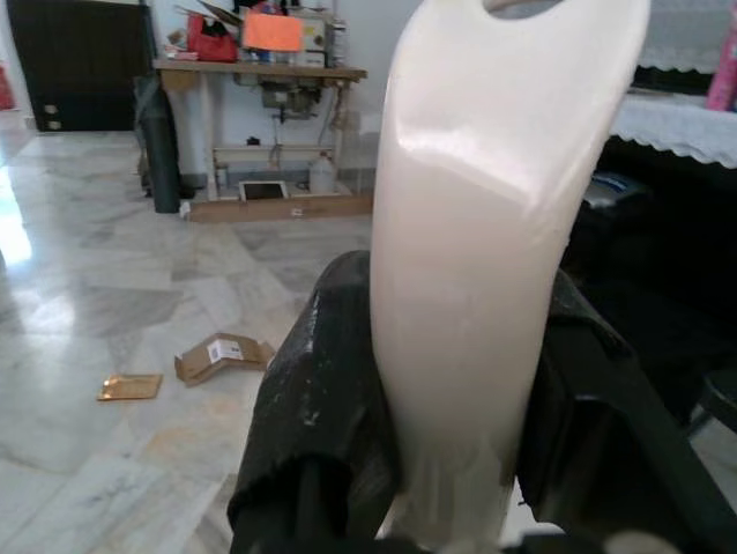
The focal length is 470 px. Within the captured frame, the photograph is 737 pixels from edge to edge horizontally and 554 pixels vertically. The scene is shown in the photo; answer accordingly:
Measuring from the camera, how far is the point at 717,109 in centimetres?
123.8

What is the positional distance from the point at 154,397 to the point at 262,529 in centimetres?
121.7

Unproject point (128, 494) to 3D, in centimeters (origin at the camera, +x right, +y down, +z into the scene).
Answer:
(-47.5, 43.0, 93.2)

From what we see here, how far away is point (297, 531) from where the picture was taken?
86mm

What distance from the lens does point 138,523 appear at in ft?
2.905

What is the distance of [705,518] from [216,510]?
3.303 ft

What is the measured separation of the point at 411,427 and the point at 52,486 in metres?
1.148

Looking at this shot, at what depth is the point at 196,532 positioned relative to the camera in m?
0.879

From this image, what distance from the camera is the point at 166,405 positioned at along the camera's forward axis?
3.754ft

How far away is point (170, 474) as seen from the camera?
38.40 inches

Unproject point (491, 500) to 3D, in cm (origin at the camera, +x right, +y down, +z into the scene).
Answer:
(1.8, 3.3, 7.1)

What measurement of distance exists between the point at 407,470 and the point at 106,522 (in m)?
1.047

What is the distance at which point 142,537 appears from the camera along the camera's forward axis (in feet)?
2.842

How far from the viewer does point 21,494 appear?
91.9 centimetres

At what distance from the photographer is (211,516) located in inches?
35.67

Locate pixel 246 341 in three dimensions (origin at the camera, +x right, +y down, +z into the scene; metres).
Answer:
(-0.350, 0.185, 1.351)
